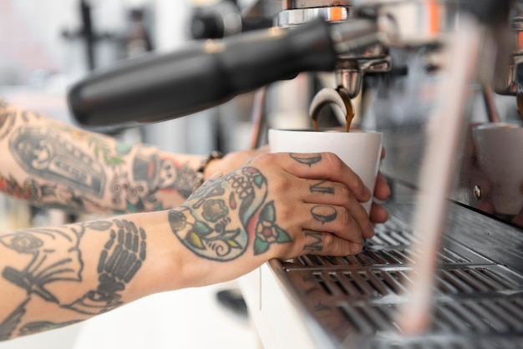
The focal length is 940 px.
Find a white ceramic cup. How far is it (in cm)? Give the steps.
Location: (337, 144)
Edges: (269, 131), (378, 161)
Apparent size = √((378 - 269)² + (161 - 131)²) = 113 px
Actual size ≈ 8.3 cm
Distance from the camera = focal length × actual size / apparent size = 940 × 8.3 / 113 = 69.0 cm
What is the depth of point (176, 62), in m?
0.48
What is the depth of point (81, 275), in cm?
64.3
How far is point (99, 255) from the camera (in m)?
0.65
